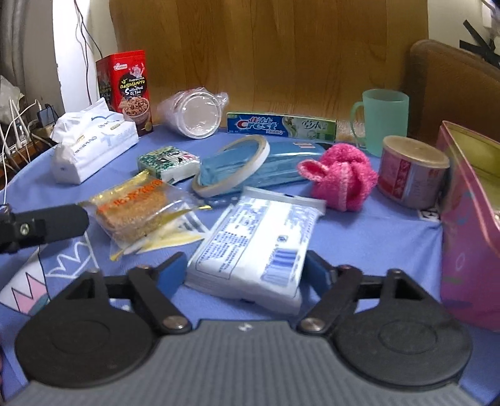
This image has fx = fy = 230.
Query: Estimate the camera's range to the mint green cup at (386, 107). Measure in cm. Reply in plain English.
Result: It's about 27.8 centimeters away.
Query: Width across the toothpaste box at (240, 123), please. Measure in cm. Reply in plain English.
Result: It measures about 3.7 centimeters.
